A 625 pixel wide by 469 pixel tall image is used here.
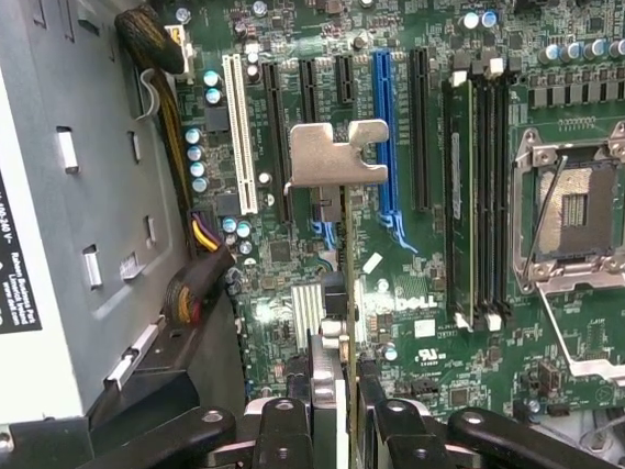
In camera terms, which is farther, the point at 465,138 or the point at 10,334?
the point at 465,138

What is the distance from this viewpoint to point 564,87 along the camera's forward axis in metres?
0.25

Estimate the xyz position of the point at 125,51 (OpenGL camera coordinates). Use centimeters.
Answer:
(-8.4, 8.2, -19.3)

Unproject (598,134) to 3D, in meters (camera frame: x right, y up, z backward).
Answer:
(0.171, 0.060, -0.261)

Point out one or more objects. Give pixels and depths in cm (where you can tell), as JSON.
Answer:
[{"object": "pale metal end bracket", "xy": [333, 153]}, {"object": "gpu", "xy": [341, 306], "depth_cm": 14.1}, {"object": "motherboard", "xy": [415, 274], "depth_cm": 27.3}]

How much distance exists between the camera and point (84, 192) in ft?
0.46

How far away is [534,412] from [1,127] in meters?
0.33

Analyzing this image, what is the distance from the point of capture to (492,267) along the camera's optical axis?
0.897 feet

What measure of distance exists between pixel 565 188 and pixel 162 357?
0.807ft

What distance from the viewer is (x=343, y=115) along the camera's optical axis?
251 mm

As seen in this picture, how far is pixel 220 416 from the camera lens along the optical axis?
0.326ft

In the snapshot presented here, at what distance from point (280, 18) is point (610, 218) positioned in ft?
0.76

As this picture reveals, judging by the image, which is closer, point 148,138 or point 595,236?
point 148,138

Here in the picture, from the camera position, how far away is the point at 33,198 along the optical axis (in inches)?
4.40

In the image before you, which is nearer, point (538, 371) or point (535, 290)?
point (535, 290)

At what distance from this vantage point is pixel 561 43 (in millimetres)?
250

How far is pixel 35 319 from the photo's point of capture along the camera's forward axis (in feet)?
0.38

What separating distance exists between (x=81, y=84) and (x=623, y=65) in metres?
0.28
